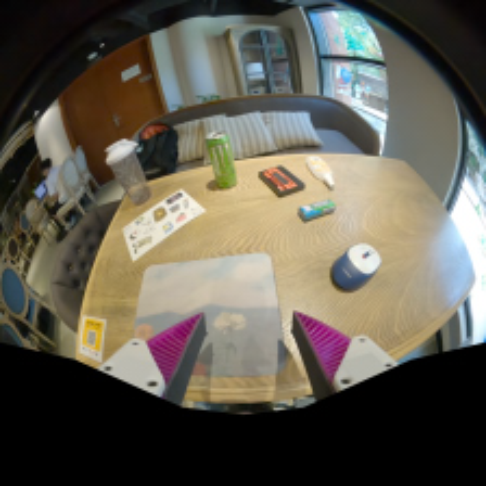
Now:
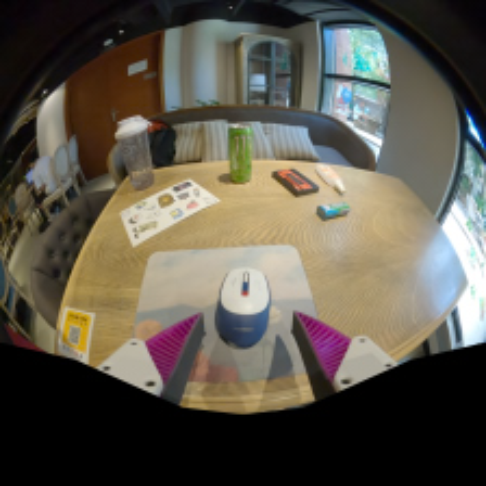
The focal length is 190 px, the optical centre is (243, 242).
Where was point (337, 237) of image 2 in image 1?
[316, 240]
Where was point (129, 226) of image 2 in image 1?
[129, 242]
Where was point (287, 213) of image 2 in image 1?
[267, 218]
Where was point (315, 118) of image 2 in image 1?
[316, 101]
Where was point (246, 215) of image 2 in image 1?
[227, 224]
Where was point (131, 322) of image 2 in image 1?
[132, 325]
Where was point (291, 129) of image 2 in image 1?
[292, 115]
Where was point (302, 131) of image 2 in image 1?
[303, 116]
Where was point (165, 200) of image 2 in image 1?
[159, 214]
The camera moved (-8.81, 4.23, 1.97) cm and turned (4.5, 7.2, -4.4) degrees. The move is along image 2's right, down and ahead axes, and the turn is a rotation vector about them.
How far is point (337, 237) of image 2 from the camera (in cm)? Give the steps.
In image 1: (316, 240)
Lens distortion: too large to triangulate
Depth ≈ 34.0 cm
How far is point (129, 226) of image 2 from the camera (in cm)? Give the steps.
In image 1: (129, 242)
Lens distortion: too large to triangulate
Depth ≈ 36.3 cm
